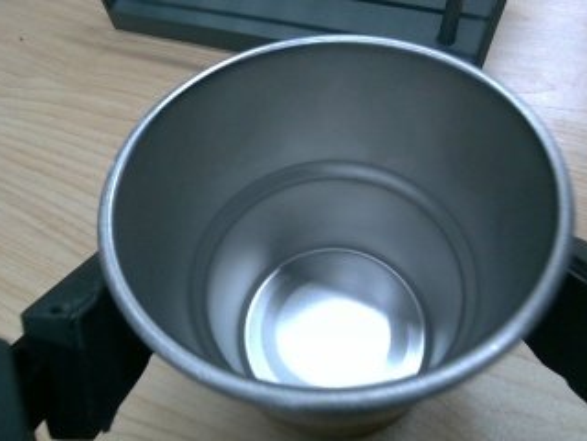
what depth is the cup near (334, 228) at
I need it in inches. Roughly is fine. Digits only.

5

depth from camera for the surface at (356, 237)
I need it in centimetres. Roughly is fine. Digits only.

12

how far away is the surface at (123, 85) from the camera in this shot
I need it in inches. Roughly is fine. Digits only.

9

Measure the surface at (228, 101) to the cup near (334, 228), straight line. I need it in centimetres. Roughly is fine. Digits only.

5

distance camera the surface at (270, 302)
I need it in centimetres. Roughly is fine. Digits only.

12

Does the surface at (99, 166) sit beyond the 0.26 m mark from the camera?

no

